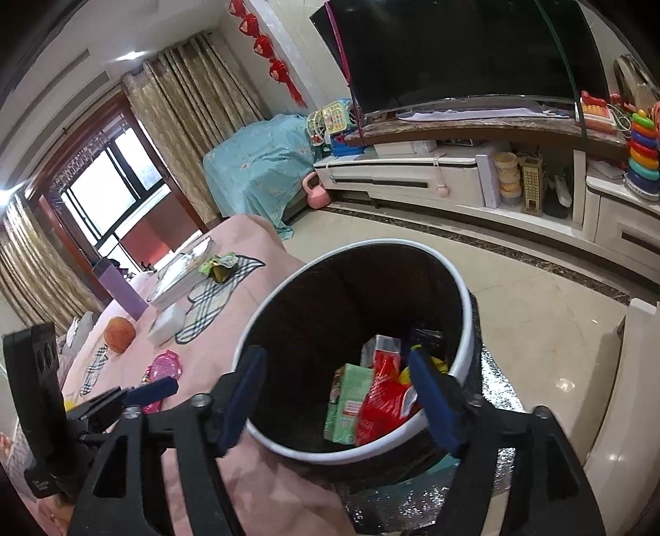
Give the pixel coordinates of the green carton.
(347, 402)
How far do you reckon the spot at pixel (148, 430) is from the spot at pixel (123, 250) (mm)? Answer in a sentence.
The spot at pixel (148, 430) and the spot at pixel (123, 250) sit about 4317 mm from each other.
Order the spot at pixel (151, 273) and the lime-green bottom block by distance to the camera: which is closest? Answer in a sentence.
I can't find the lime-green bottom block in this picture.
